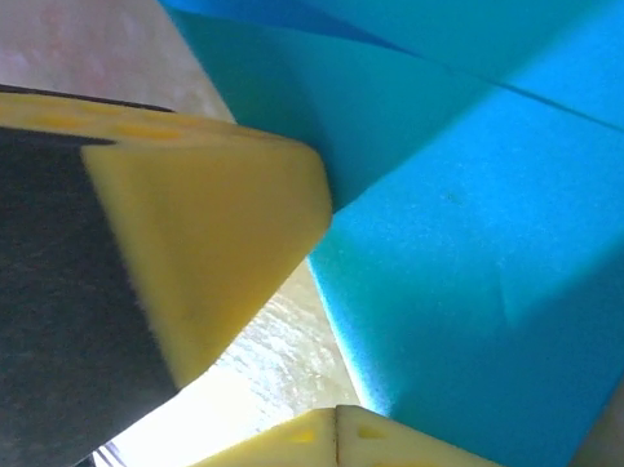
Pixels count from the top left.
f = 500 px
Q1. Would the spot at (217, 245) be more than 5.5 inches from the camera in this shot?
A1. no

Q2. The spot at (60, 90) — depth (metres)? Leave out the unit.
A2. 0.162

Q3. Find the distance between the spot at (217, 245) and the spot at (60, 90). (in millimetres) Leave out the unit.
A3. 123

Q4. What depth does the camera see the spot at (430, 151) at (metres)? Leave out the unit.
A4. 0.073

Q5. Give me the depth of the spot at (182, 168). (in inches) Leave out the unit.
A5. 2.6

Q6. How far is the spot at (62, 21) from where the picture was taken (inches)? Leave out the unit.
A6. 5.7

